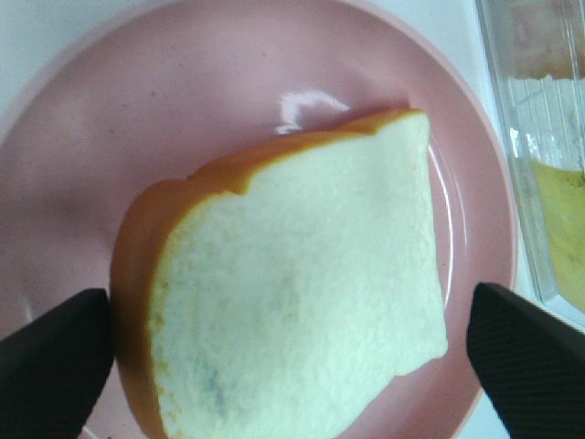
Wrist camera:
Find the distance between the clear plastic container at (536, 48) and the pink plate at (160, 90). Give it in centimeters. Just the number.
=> 15.8
